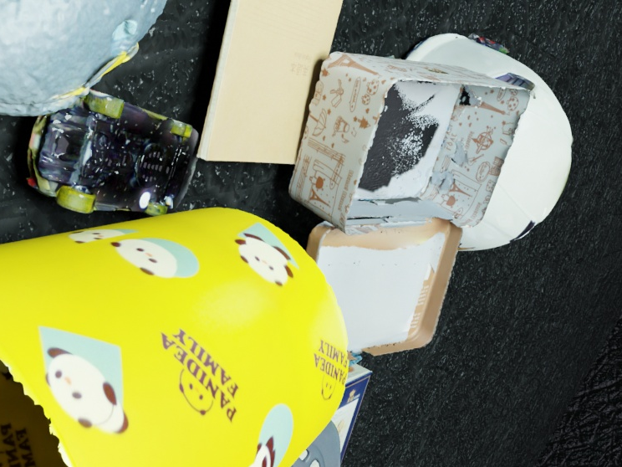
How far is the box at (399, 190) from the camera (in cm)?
67.1
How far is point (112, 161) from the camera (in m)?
0.470
